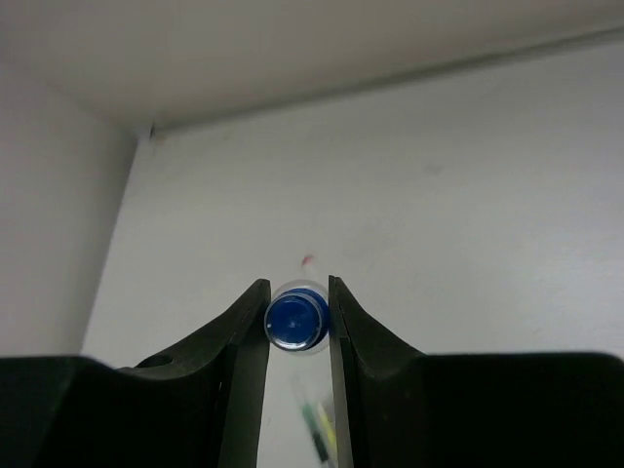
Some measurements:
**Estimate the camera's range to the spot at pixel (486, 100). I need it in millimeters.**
That's 416 millimeters.

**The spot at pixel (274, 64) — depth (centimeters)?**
50.3 centimeters.

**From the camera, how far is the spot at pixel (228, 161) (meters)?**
Close to 0.559 meters.

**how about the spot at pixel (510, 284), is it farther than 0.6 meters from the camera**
No

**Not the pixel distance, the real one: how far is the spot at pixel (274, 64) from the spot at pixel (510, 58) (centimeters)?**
Somewhere around 28.2 centimeters.

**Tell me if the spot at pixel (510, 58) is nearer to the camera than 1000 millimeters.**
Yes

